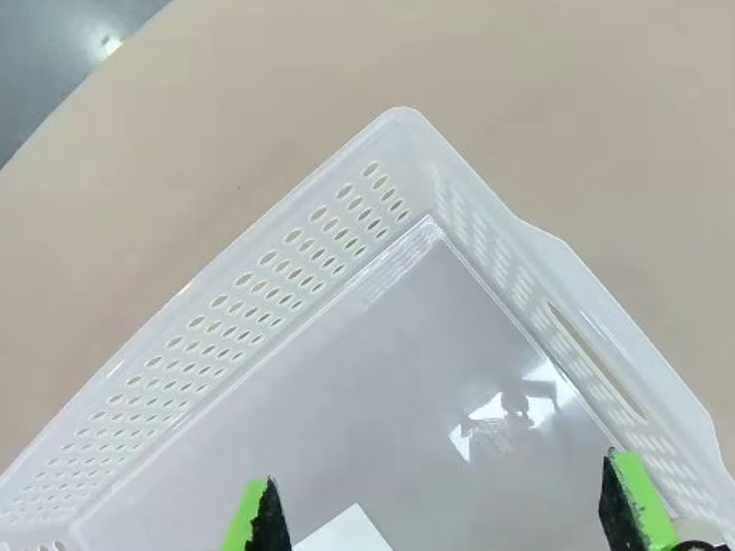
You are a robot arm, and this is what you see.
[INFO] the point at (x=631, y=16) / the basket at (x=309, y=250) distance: 194 mm
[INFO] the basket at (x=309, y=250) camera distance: 217 mm
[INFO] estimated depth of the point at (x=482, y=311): 240 mm
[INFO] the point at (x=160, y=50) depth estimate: 309 mm
